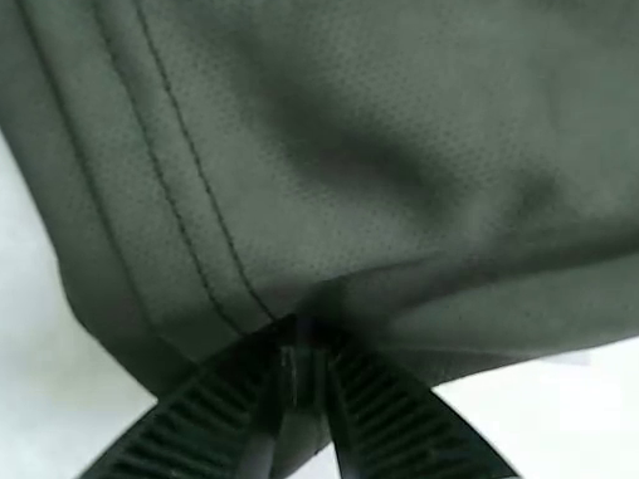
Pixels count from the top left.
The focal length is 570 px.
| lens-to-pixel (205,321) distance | 113 mm. |
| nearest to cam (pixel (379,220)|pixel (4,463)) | Pixel (379,220). |
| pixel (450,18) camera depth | 97 mm. |
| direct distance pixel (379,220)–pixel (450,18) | 37 mm. |
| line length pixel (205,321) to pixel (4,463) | 66 mm. |
